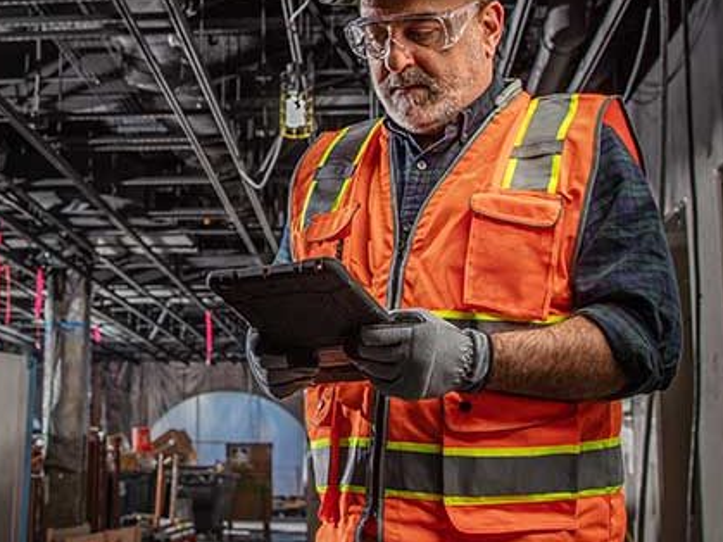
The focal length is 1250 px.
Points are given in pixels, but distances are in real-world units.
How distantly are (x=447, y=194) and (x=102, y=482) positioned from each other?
7614mm

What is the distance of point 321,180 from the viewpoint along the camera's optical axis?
165 centimetres

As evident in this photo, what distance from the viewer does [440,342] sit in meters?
1.23

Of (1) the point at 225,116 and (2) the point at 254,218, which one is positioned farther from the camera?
(2) the point at 254,218

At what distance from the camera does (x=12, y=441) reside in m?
6.71

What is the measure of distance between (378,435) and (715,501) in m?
4.57

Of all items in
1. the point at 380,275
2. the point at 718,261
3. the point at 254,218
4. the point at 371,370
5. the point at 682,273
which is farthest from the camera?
the point at 254,218

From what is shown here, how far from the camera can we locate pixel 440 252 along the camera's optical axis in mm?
1421

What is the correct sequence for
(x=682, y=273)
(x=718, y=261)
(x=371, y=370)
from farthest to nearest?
(x=682, y=273) > (x=718, y=261) > (x=371, y=370)

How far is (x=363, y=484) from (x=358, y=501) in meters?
0.02

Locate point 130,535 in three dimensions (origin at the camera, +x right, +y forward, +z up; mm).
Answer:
(-1645, 8844, -1907)

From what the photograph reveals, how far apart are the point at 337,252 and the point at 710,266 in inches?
172

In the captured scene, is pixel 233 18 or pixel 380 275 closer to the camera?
pixel 380 275

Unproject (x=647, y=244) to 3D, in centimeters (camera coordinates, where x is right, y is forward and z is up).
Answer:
(29, 141, 3)

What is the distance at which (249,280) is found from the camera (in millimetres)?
1251

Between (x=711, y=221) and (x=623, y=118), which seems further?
(x=711, y=221)

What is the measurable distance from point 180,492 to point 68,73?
7780 mm

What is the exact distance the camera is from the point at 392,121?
1.58 meters

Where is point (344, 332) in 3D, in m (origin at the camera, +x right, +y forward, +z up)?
(-0.02, 1.26, -0.06)

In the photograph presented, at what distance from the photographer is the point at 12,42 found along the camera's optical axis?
8.04m

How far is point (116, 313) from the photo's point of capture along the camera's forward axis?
18.3 meters

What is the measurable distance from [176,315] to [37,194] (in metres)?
8.14

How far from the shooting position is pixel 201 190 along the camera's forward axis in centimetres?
1215
